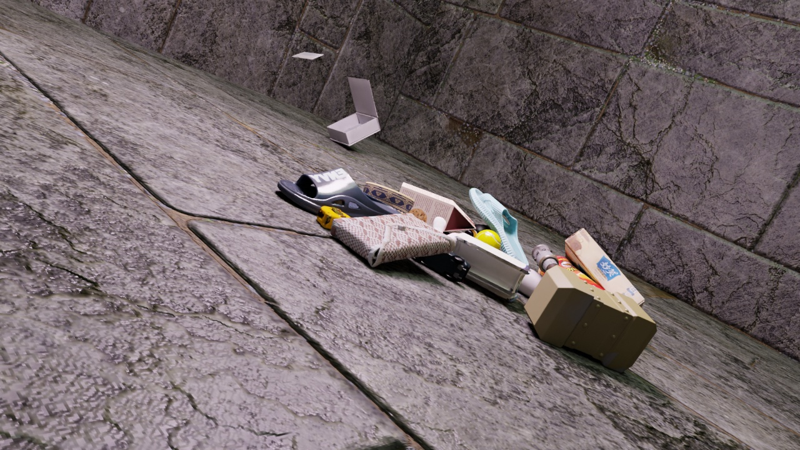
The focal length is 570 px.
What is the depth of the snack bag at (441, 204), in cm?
144.5
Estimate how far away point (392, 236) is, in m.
0.92
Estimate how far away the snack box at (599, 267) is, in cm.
131.0
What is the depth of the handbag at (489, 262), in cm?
110.2
